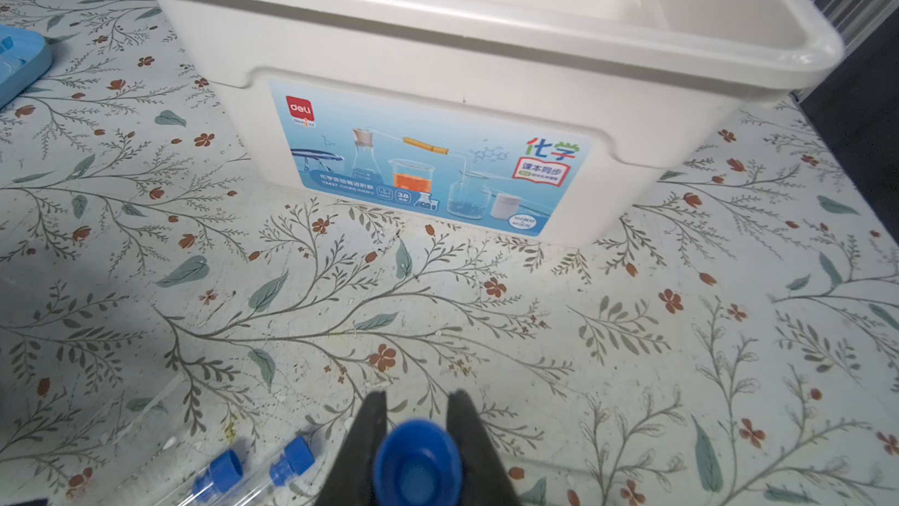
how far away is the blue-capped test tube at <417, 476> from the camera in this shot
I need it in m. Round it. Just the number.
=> 0.07
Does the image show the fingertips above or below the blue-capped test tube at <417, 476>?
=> above
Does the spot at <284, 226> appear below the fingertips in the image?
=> no
